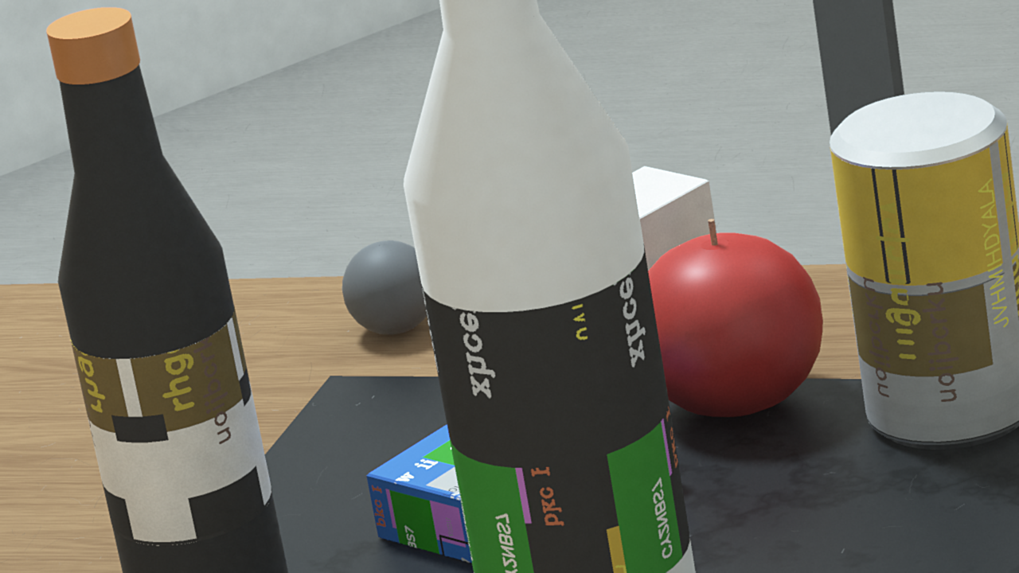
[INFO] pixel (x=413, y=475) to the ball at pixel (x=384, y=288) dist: 0.6 feet.
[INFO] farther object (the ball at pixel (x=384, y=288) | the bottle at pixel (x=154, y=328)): The ball.
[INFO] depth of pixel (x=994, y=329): 4.8 feet.
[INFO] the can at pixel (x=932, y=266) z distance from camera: 4.8 feet.
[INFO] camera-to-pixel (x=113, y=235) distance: 4.5 feet.
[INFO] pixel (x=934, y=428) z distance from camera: 4.9 feet.
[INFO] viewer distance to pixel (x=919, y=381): 4.8 feet.
